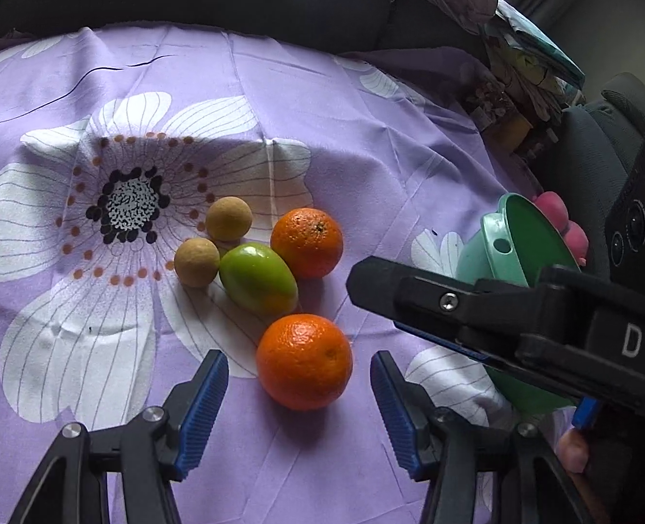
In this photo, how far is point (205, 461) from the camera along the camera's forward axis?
10.7 cm

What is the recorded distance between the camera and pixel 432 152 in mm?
320

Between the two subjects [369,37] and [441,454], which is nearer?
[441,454]

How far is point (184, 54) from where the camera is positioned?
254mm

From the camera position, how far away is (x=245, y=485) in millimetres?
105

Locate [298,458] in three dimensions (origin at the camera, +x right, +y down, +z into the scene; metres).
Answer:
(-0.011, 0.097, 0.123)

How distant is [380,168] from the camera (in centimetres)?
22.9

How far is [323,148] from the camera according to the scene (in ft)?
0.688

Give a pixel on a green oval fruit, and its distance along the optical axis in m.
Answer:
(258, 280), 0.142 m

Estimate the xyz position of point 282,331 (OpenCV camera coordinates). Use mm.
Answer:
(-17, 30, 127)

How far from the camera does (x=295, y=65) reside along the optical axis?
1.090 feet

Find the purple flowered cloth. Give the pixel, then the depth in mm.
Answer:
(351,125), 296 mm

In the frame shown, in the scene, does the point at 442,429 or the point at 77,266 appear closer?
the point at 442,429

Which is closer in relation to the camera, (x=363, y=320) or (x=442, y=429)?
(x=442, y=429)

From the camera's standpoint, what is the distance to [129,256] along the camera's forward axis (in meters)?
0.142

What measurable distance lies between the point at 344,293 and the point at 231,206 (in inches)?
3.50

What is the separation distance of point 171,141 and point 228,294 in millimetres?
105

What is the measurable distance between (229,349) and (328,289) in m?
0.074

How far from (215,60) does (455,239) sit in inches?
12.71
